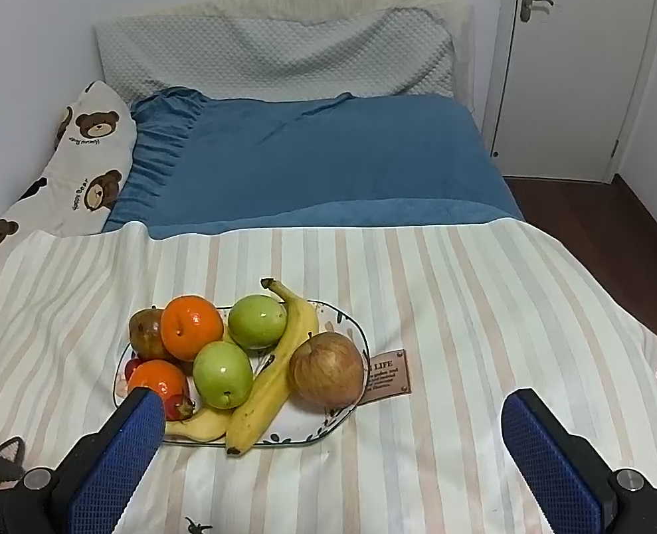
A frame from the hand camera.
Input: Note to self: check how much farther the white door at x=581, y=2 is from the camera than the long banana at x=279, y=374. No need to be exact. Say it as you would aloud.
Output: Nine hundred eleven millimetres.
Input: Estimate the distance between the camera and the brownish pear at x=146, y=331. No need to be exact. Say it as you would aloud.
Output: Three hundred eighty-three millimetres.
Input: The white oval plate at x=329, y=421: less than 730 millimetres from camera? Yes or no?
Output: Yes.
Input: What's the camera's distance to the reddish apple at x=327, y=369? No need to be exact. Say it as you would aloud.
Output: Three hundred twenty-four millimetres.
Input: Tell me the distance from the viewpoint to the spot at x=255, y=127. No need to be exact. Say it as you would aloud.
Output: One thousand three hundred ninety-eight millimetres.
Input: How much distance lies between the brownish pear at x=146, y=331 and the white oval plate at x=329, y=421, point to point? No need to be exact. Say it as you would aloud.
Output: Two hundred one millimetres.
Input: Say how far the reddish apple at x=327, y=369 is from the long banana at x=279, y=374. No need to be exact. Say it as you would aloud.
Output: Fifty-eight millimetres.
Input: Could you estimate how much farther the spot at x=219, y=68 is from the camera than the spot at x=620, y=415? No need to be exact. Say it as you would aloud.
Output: One thousand two hundred nineteen millimetres.
